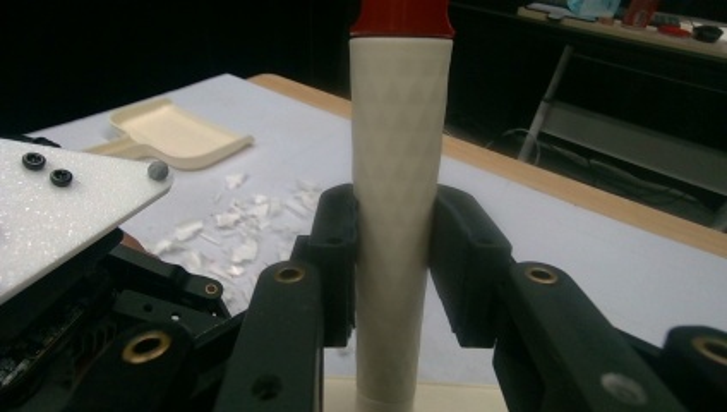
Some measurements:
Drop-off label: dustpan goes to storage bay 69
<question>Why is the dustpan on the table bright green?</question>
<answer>It isn't green; it's cream.</answer>
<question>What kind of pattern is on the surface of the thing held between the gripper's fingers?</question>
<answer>A geometric pattern of diamonds or triangles.</answer>
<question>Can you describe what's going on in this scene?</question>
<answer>A black robotic gripper is holding an upright cream handle with a red part at the top. Behind it, scraps of white material are scattered on a pale tabletop near a dustpan, and part of another piece of robotic equipment shows at the left. The background is mostly dark, with another cluttered table at the upper right.</answer>
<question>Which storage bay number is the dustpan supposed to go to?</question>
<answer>Bay 69.</answer>
<question>What is the depth value of the upright handle at (398, 213)? No need to be exact.</question>
<answer>4 inches</answer>
